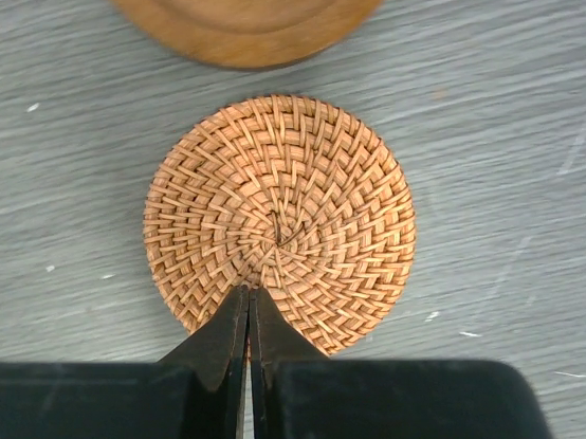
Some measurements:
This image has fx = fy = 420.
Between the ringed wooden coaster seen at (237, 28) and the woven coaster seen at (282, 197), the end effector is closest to the woven coaster.
